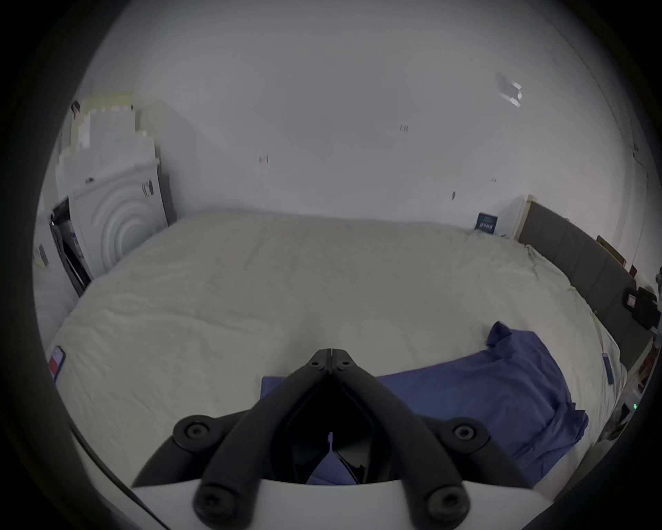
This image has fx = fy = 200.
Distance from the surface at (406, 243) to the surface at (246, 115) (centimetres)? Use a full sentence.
As the crow flies, the surface at (246, 115) to the surface at (406, 243) is 90.6 cm.
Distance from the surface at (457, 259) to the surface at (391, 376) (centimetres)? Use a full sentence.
As the crow flies, the surface at (391, 376) to the surface at (457, 259) is 52.4 cm.
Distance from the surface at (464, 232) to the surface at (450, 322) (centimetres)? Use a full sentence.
As the crow flies, the surface at (450, 322) to the surface at (464, 232) is 72.7 cm.
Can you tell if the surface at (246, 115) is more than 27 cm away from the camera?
Yes.
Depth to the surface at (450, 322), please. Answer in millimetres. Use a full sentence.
Relative to the camera, the surface at (450, 322) sits at a depth of 364 mm.
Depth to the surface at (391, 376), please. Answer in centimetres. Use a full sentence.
Seen from the camera, the surface at (391, 376) lies at a depth of 26.9 cm.
